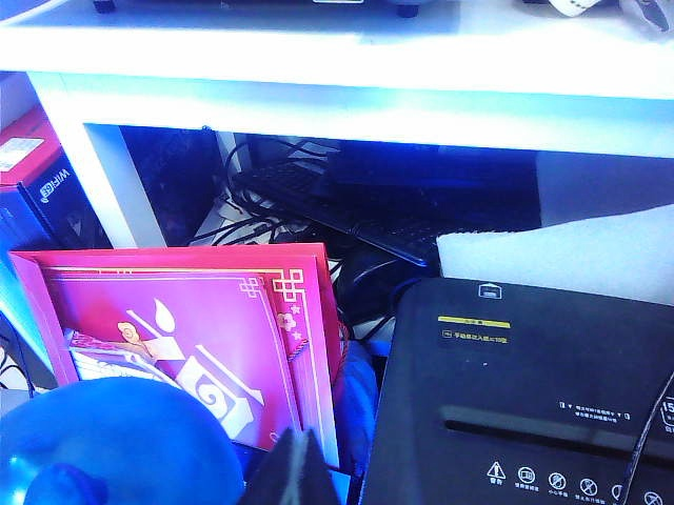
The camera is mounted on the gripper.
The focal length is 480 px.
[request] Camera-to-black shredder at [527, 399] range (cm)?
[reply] 41.5 centimetres.
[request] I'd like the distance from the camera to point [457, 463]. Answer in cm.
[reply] 37.9 centimetres.
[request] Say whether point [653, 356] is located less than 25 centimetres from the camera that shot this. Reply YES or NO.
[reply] NO.
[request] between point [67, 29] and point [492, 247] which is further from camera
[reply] Point [492, 247].
